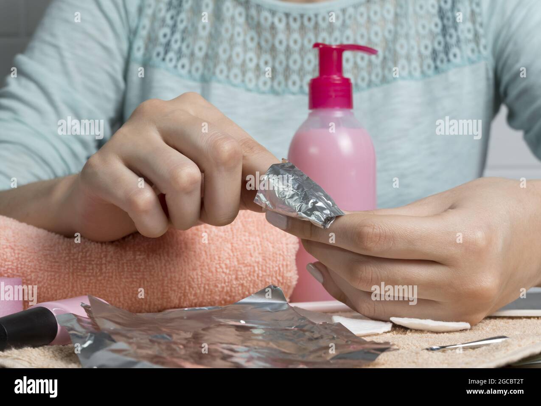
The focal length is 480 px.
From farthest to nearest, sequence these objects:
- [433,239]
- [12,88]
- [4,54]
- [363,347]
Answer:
[4,54] → [12,88] → [433,239] → [363,347]

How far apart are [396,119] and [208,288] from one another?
1.54ft

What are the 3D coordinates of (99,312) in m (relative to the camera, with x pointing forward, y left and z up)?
(0.26, 0.09, -0.06)

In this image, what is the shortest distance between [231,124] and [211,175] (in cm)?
7

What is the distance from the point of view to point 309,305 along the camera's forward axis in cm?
39

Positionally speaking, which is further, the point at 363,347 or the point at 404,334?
the point at 404,334

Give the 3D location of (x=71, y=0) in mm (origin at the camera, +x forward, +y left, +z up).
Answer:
(752, 316, 321)

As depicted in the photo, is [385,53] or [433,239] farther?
[385,53]

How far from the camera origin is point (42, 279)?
1.19ft

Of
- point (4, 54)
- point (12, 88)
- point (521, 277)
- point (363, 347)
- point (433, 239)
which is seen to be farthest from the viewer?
point (4, 54)

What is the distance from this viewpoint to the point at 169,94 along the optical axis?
2.43 ft

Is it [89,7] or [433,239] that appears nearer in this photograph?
[433,239]

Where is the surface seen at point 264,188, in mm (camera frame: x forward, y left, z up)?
(299, 4, 9)

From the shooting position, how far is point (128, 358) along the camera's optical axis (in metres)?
0.20

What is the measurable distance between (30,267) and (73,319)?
140 millimetres

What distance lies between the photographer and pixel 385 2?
736 mm

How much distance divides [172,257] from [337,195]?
152mm

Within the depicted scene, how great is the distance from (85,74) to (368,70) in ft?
1.44

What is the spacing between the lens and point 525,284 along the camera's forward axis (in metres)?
0.38

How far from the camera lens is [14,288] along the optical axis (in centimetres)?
34

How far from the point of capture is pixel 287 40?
729 mm

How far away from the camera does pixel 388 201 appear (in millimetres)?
741

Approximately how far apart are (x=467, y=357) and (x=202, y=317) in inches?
6.0
